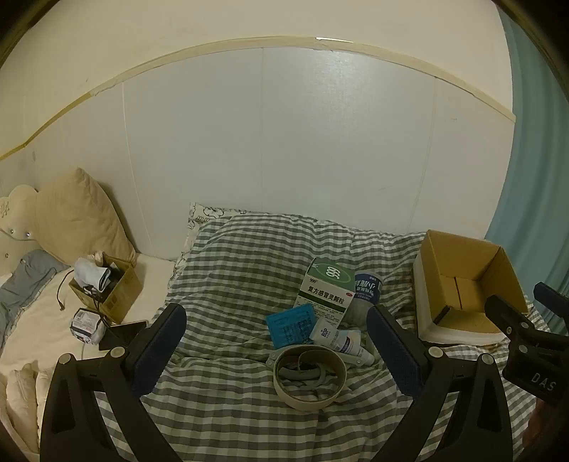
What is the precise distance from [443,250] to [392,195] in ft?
0.605

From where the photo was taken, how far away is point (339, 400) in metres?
0.196

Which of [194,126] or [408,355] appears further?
[194,126]

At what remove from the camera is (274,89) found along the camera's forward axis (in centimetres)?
37.1

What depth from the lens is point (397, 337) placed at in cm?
7.7

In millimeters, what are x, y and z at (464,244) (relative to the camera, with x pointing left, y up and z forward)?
(-373, -4, 316)

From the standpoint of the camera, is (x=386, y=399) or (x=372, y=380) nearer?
(x=386, y=399)

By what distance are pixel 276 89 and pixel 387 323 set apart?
45.6 centimetres

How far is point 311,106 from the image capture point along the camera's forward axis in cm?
38.4

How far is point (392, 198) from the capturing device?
468 mm

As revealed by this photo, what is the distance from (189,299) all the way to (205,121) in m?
0.384

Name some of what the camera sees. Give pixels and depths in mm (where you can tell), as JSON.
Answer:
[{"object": "blue-labelled tub", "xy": [368, 289], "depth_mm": 339}, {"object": "white tube", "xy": [343, 339], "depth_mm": 265}, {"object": "open empty cardboard box", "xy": [465, 284]}, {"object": "beige pillow", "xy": [76, 213]}, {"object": "small cardboard box", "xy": [106, 287], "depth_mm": 443}, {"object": "white packet", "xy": [85, 325]}]

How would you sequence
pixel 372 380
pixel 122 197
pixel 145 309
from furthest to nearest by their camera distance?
1. pixel 122 197
2. pixel 145 309
3. pixel 372 380

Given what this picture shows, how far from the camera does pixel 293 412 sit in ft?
0.615

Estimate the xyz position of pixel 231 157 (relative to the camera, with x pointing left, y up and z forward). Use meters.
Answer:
(0.105, 0.194, 0.469)

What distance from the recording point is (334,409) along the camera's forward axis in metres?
0.187

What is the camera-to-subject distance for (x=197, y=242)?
45.8 cm

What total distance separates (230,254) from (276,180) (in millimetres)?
206
